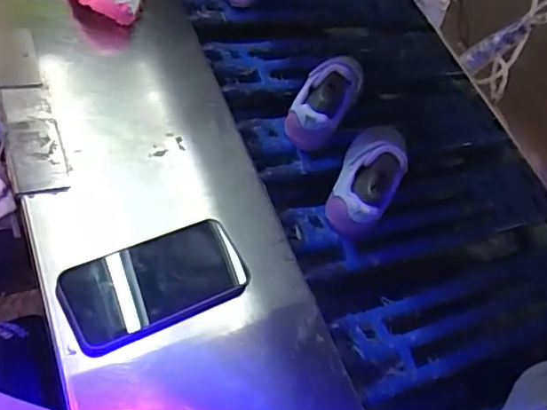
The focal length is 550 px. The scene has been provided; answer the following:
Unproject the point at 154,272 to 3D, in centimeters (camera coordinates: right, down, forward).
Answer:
(-10.8, 6.1, 49.7)

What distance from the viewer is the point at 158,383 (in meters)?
0.465

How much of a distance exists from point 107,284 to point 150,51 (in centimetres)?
35.2

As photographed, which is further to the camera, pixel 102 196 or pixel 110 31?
pixel 110 31

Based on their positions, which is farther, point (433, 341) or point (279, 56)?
point (279, 56)

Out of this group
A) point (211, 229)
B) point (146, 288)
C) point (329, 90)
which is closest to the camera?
point (146, 288)

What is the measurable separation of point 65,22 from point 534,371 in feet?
2.252

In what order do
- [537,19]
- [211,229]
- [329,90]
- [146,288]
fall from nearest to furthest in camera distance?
[146,288], [211,229], [329,90], [537,19]

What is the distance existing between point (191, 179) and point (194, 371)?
205mm

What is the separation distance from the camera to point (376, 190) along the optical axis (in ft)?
1.983

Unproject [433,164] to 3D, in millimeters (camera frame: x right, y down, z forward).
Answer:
(225, -56, 770)

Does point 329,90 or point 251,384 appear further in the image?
point 329,90

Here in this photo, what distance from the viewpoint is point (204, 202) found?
57.3 centimetres

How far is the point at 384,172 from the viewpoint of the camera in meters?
0.616

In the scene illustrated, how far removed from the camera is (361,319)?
1.941 feet

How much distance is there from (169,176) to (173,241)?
0.091 m

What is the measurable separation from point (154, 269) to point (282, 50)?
0.459 meters

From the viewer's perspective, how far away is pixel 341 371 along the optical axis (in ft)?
1.679

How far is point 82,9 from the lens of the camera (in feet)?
2.211

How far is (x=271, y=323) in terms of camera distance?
1.706 ft

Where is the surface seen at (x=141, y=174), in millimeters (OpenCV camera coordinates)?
(-138, -32, 573)

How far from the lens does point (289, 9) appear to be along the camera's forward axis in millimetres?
896

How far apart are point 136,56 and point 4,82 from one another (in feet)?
0.533
